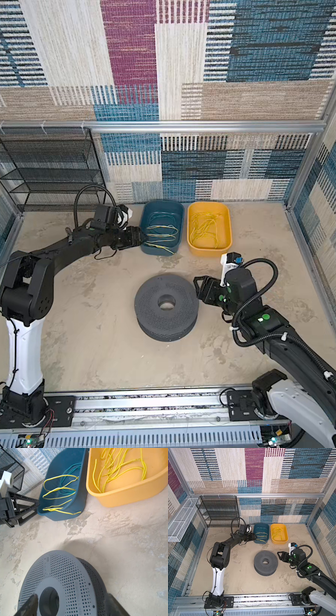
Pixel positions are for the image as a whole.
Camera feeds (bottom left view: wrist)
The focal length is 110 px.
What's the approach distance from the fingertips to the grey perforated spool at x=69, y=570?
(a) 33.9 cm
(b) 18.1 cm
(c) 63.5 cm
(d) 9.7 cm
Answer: d
